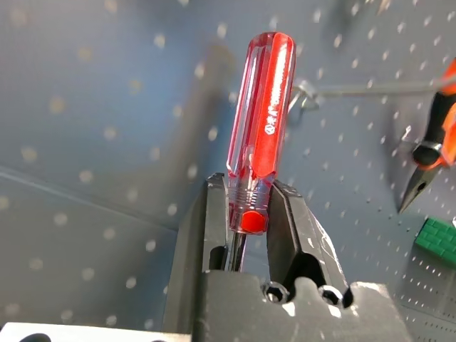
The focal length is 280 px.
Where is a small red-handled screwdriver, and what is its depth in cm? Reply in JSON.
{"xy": [262, 121], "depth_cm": 16.8}
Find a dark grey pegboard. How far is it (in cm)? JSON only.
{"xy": [107, 107], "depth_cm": 14.4}
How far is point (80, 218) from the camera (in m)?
0.142
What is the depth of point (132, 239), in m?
0.158
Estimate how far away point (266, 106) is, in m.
0.166
